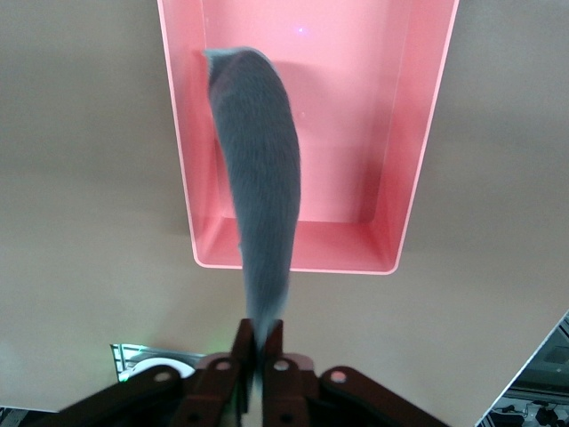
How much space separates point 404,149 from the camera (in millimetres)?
372

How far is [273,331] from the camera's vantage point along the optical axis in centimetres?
14.5

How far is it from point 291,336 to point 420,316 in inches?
8.87

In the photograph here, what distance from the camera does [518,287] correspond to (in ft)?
1.768

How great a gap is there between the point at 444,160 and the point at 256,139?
14.35 inches

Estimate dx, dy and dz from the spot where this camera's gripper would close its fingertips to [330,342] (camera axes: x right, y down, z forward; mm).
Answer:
(90, 172, 457)

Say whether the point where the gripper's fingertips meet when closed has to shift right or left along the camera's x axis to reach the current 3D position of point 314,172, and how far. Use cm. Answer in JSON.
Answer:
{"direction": "right", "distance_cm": 4.7}

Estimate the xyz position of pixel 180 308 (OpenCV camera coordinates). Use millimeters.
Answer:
(-183, 161, 593)

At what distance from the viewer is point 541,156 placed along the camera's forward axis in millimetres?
429

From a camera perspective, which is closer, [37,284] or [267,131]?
[267,131]

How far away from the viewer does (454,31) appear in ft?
1.195

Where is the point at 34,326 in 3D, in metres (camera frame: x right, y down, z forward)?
(-0.470, 0.208, 0.634)

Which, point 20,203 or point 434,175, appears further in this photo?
point 20,203

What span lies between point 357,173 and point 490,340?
41.1cm

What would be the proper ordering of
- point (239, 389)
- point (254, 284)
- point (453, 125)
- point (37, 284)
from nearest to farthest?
1. point (239, 389)
2. point (254, 284)
3. point (453, 125)
4. point (37, 284)

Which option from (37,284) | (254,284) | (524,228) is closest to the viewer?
(254,284)

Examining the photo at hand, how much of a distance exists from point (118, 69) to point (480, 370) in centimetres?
77.1

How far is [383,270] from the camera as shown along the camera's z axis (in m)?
0.409

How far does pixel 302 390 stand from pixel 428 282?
0.490m

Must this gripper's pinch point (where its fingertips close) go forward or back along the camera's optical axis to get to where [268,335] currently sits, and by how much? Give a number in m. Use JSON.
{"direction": "back", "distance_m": 0.024}

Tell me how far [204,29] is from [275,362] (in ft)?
1.202

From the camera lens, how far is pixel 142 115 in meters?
0.425

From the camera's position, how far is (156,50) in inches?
15.24

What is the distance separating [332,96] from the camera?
0.403 meters

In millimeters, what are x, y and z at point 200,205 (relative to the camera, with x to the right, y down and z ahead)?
(-101, -11, 404)

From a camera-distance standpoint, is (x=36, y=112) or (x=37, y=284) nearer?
(x=36, y=112)

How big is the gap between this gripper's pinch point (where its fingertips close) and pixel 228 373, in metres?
0.052
